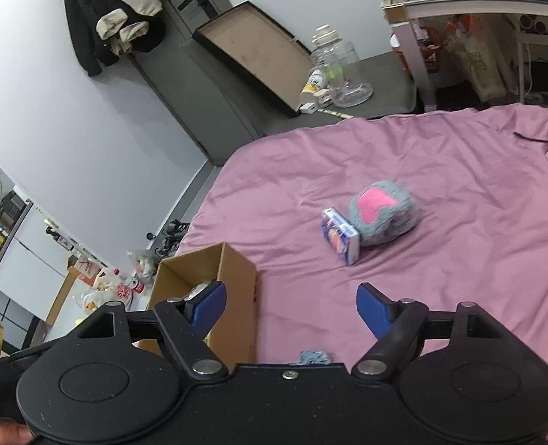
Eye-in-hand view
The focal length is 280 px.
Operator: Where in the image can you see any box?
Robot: (x=237, y=290)
